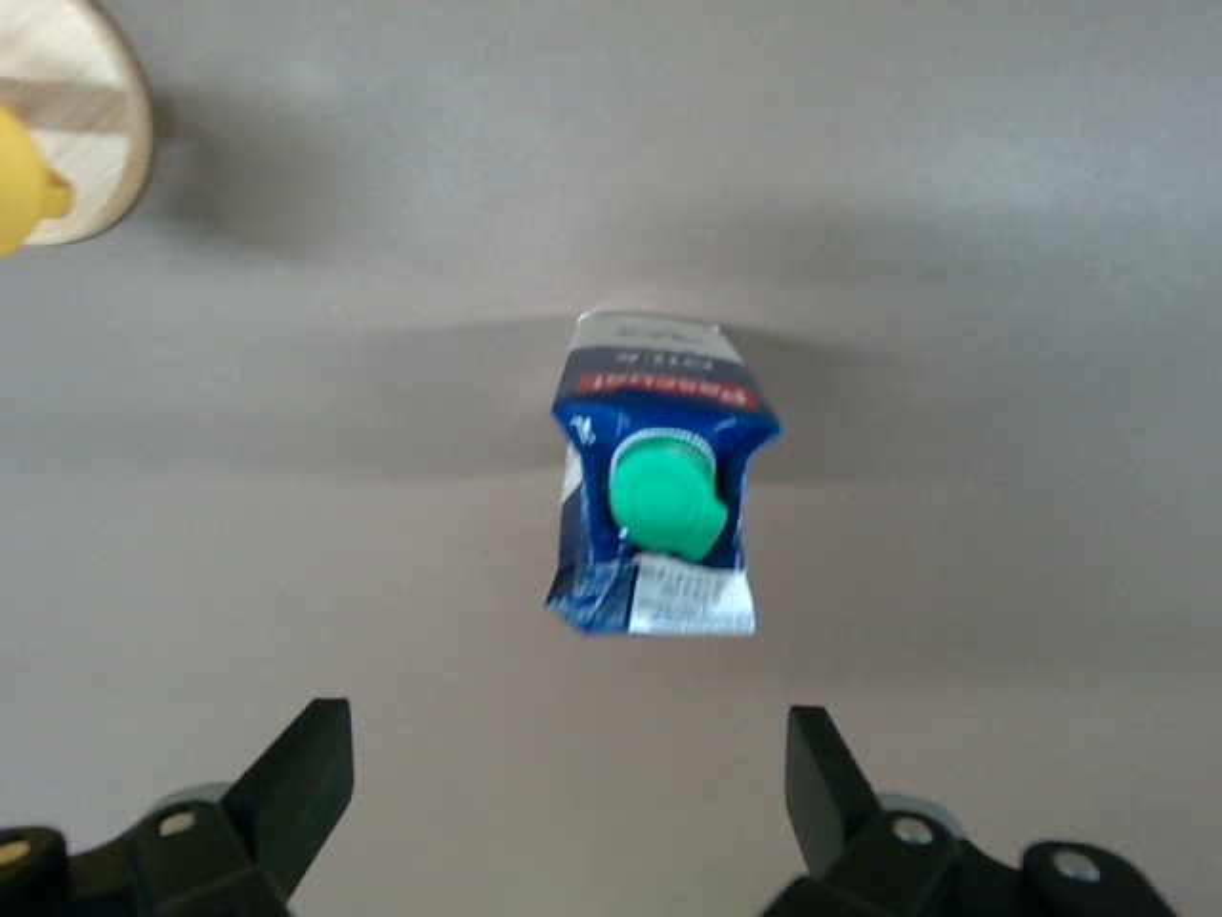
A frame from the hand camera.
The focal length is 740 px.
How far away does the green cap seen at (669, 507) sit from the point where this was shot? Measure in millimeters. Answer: 214 millimeters
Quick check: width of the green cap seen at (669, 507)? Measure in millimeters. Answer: 30 millimeters
